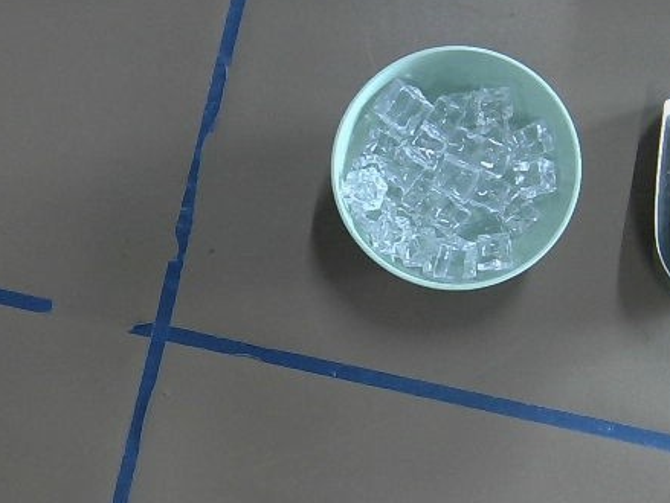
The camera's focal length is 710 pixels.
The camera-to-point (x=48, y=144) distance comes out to 18 inches.
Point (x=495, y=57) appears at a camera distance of 16 inches.
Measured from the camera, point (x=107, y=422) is 17 inches away.
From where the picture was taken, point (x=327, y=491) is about 17 inches away.
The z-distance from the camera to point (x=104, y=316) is 17 inches.
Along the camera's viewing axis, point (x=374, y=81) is 16 inches out.
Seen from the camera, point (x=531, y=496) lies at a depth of 17 inches.
